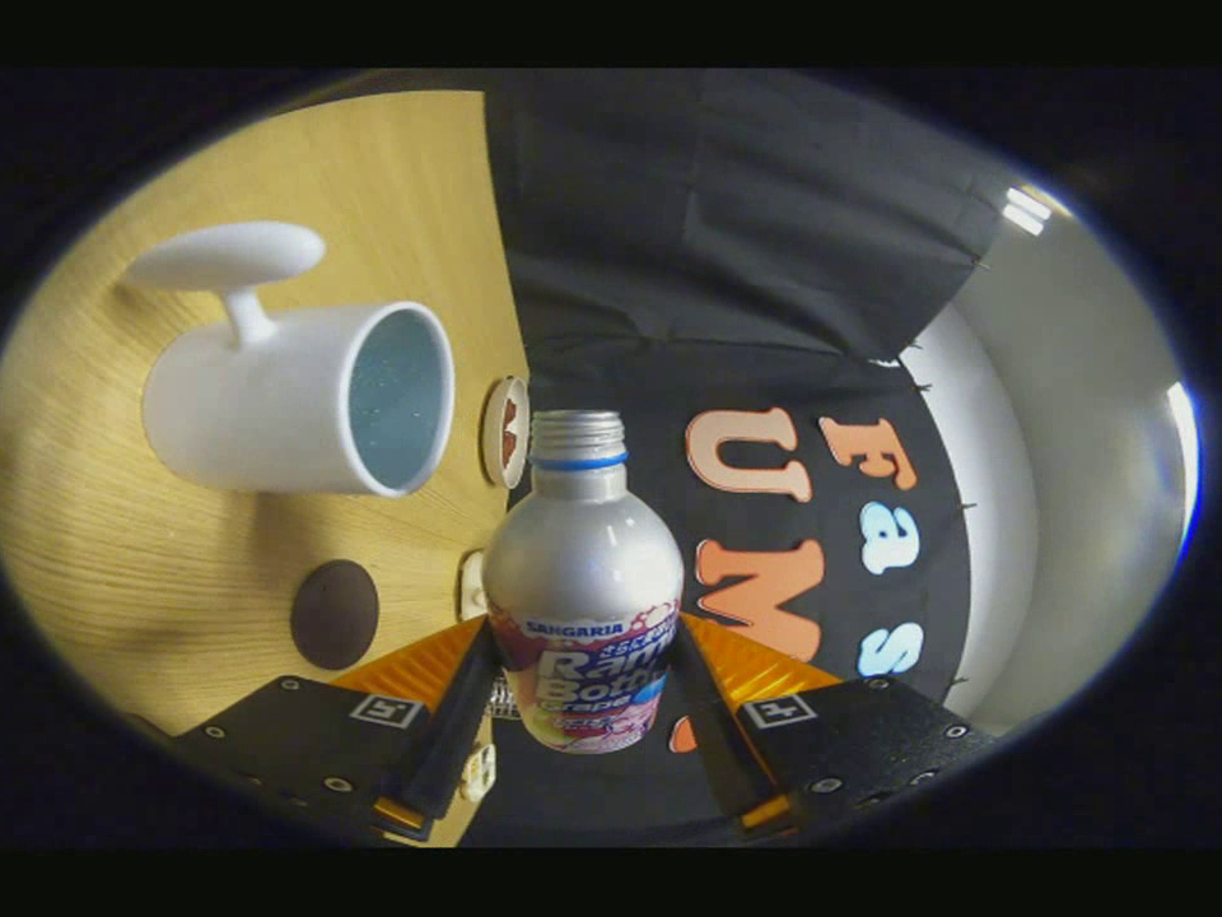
**Question:** Let's figure out how wide the bottle is. [m]
**Answer:** 0.057 m wide.

